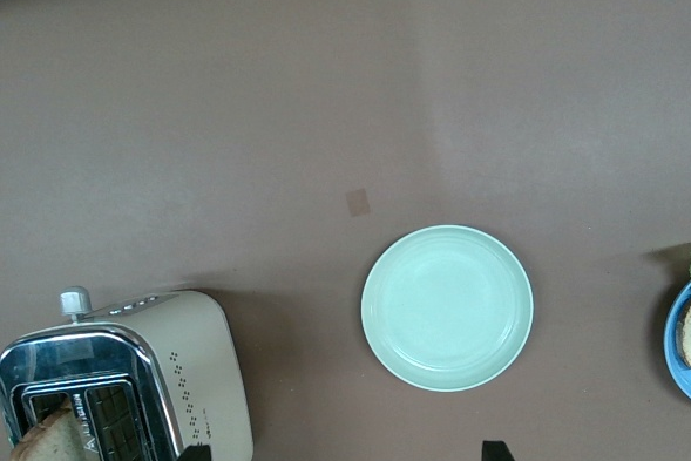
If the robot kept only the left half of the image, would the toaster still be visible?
yes
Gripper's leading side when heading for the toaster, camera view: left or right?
left
